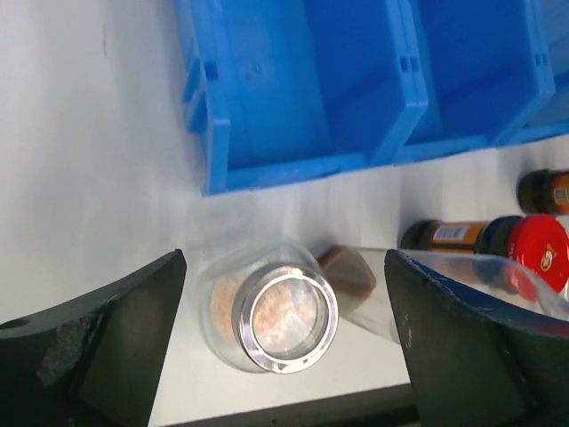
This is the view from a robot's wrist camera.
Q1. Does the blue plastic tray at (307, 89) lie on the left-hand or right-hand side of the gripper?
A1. right

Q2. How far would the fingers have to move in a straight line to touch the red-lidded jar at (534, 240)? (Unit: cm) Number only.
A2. 21.8

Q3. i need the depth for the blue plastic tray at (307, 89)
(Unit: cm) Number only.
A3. 34.3

